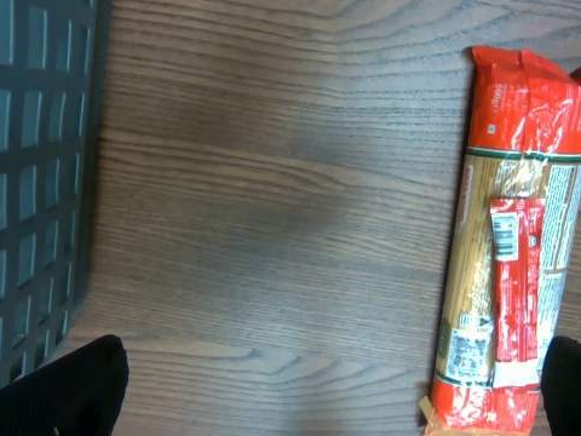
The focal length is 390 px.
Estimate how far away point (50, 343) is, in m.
0.262
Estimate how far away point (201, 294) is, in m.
0.315
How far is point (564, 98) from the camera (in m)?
0.242
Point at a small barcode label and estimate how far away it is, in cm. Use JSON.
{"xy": [505, 219], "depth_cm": 25.7}
